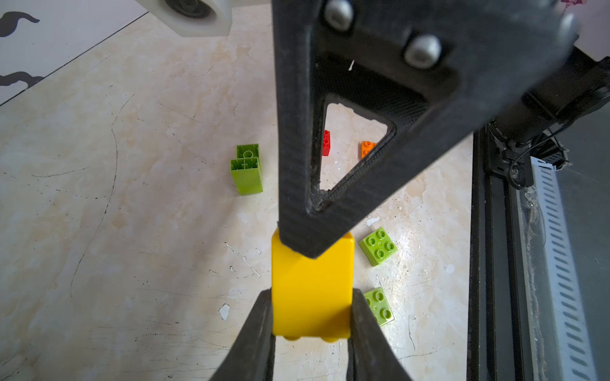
Prompt: Let's figure out how wide the small green brick at (x=244, y=167) is. Use meters. Format: JSON
Response: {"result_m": 0.033}

